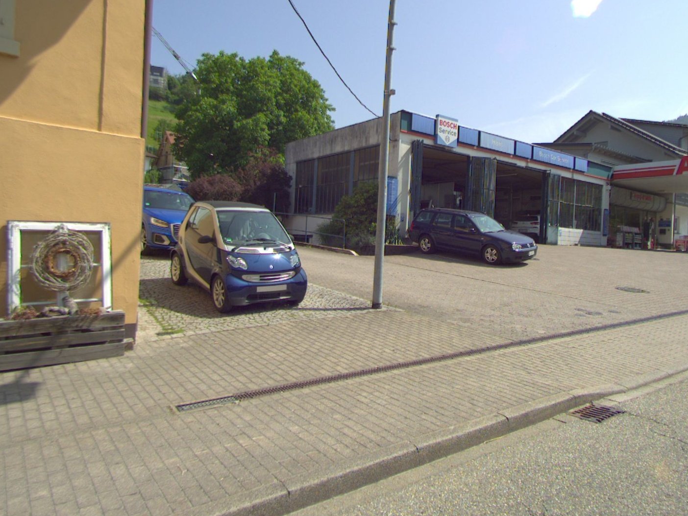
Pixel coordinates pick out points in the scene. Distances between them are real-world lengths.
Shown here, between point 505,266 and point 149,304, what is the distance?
10175 millimetres

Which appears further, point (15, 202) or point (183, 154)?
point (183, 154)

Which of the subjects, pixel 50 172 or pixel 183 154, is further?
pixel 183 154

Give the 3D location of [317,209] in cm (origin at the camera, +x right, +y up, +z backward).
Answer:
(-132, 238, -2459)

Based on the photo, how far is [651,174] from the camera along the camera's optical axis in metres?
27.2

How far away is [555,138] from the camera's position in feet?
127

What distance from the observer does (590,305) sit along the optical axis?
955 cm

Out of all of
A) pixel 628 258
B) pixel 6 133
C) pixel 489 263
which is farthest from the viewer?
pixel 628 258

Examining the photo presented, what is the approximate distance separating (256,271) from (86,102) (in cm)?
314

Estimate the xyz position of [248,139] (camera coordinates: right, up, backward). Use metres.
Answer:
(-10.03, 12.04, -51.19)

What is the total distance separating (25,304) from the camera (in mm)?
5059

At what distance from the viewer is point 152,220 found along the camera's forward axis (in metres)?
10.9

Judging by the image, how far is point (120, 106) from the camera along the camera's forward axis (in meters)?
5.62

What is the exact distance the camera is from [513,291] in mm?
10407

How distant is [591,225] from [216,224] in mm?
26451

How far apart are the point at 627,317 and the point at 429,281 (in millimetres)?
4100

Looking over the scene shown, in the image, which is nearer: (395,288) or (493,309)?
(493,309)

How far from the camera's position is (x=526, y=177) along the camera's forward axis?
96.8 ft

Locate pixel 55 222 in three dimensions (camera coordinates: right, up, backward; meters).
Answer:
(-3.07, 0.37, -5.23)

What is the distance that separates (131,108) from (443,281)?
768 centimetres

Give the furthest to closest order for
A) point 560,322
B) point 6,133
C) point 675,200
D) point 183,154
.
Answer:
point 183,154
point 675,200
point 560,322
point 6,133

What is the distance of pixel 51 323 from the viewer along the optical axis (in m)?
4.98

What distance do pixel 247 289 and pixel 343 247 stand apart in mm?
8709
